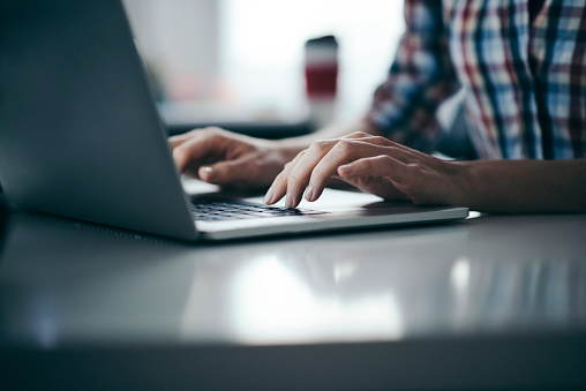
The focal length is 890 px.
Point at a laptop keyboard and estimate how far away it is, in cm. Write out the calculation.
Location: (241, 211)
Edge pixels: (192, 210), (325, 212)
Apparent size = √((325 - 192)² + (212 - 210)²) = 133 px
Physical size ≈ 11.5 cm
Depth = focal length × physical size / apparent size = 890 × 11.5 / 133 = 77.0 cm
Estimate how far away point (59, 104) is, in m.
0.678
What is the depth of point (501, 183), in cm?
80.5
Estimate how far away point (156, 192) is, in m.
0.632
